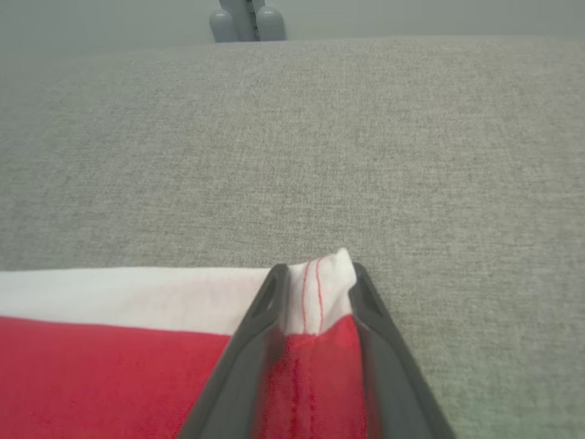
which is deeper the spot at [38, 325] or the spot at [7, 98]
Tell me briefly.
The spot at [7, 98].
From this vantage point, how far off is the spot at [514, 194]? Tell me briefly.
The camera is 10.2 cm from the spot at [514, 194].
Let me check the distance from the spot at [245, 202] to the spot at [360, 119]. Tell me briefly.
The distance is about 6.3 cm.
